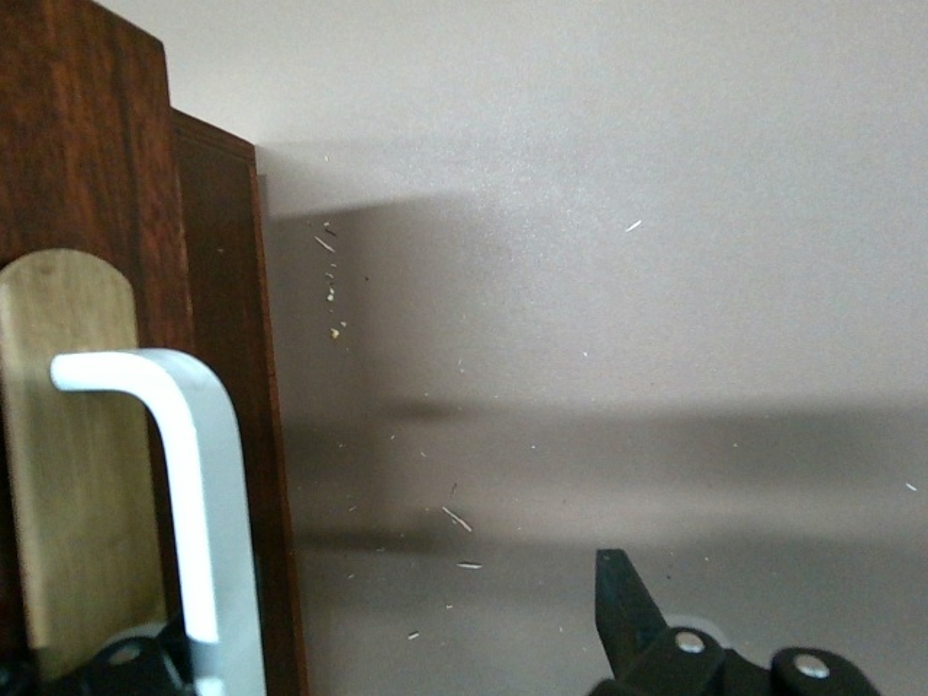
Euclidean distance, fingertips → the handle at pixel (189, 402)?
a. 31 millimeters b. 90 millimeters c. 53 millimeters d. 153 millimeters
b
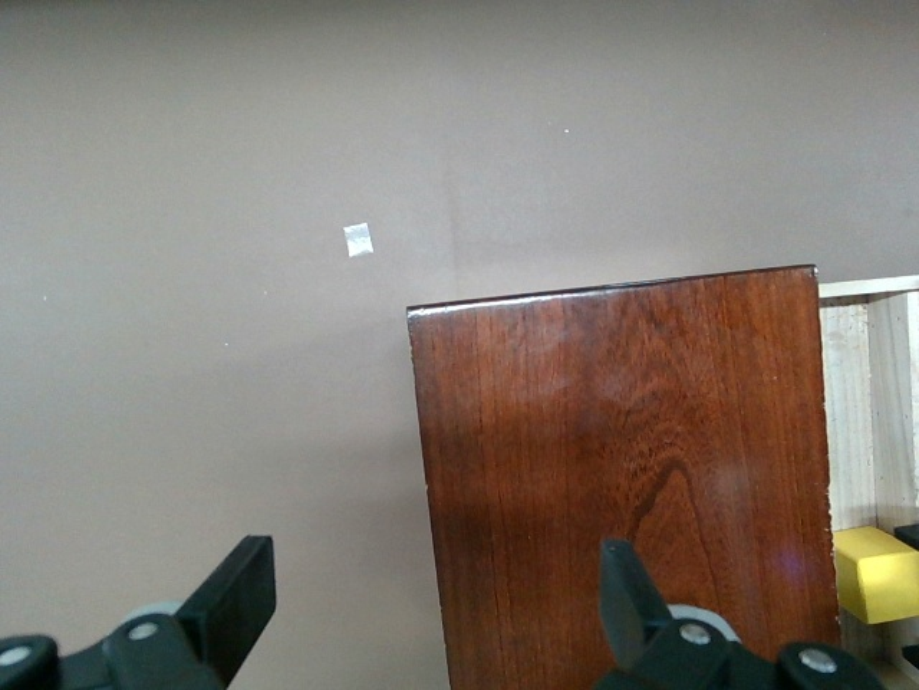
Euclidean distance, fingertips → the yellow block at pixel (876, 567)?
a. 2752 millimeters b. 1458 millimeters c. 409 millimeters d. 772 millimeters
c
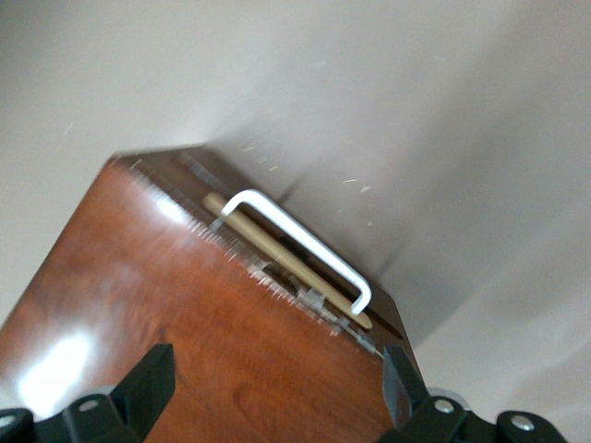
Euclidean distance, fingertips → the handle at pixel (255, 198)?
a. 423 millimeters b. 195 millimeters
b
